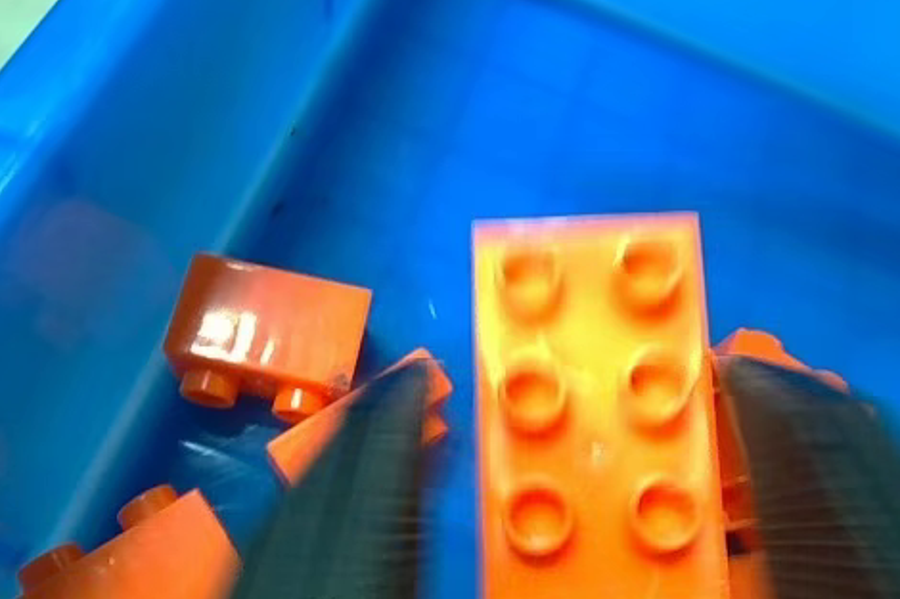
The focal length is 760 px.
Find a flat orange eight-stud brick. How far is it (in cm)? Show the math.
Location: (600, 488)
Endpoints: (479, 464), (716, 458)
Span in the image = sqrt((716 - 479)^2 + (464 - 458)^2) = 237 px
Physical span: about 3.0 cm
Distance from the camera = focal length * physical span / span in the image = 760 * 3.0 / 237 = 9.6 cm
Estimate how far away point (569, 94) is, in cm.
18.2
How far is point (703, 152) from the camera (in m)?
0.184
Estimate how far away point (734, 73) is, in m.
0.194
